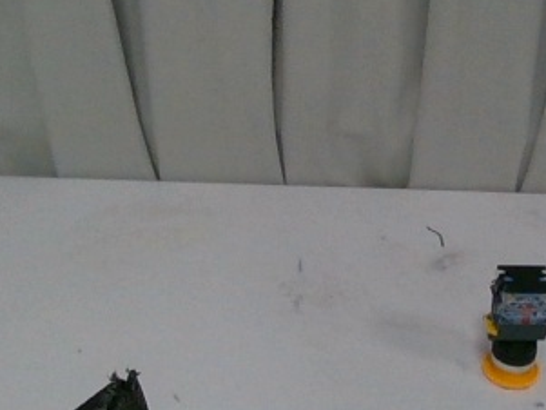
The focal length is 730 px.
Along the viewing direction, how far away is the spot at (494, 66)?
59.8 cm
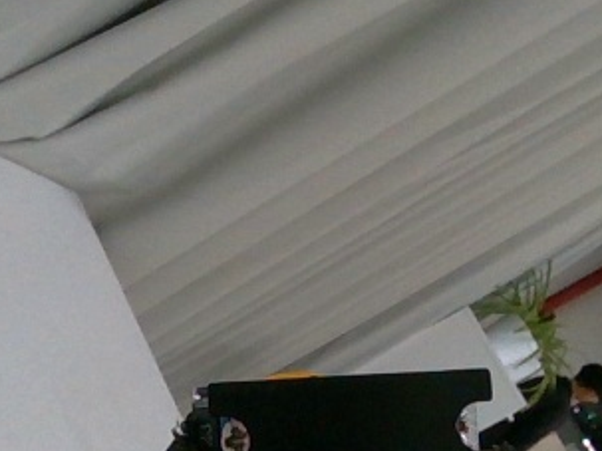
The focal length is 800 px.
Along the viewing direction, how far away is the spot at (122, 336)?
86.7 cm
